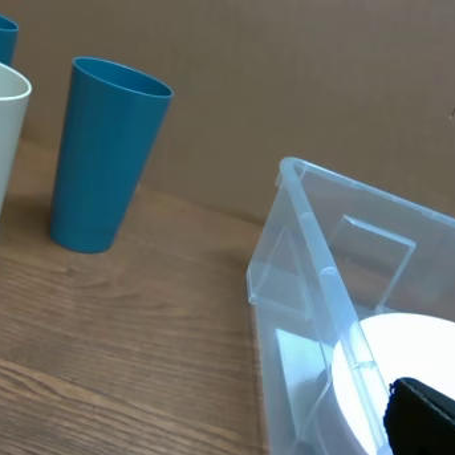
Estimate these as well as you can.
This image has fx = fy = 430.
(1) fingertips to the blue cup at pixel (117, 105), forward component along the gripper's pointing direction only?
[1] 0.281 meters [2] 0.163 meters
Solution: 1
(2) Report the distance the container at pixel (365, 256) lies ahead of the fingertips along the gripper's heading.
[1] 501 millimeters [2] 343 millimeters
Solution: 2
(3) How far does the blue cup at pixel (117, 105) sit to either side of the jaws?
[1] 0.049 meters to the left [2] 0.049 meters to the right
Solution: 1
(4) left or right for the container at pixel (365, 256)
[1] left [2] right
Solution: 2
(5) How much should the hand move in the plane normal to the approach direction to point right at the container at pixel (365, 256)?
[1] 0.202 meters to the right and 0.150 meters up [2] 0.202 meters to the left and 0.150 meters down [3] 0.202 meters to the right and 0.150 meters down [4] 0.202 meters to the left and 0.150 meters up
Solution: 3
